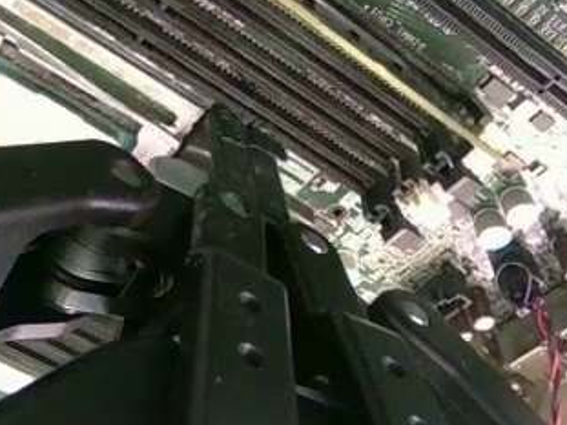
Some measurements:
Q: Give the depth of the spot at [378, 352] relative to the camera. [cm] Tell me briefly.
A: The spot at [378, 352] lies at roughly 9.5 centimeters from the camera.
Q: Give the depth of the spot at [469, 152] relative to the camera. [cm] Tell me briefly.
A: The spot at [469, 152] lies at roughly 17.5 centimeters from the camera.
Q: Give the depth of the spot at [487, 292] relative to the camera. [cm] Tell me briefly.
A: The spot at [487, 292] lies at roughly 22.2 centimeters from the camera.
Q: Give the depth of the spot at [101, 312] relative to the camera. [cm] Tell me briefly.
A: The spot at [101, 312] lies at roughly 10.6 centimeters from the camera.
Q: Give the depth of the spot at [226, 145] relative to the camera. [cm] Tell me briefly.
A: The spot at [226, 145] lies at roughly 14.0 centimeters from the camera.
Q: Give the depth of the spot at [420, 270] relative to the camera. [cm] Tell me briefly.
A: The spot at [420, 270] lies at roughly 21.7 centimeters from the camera.
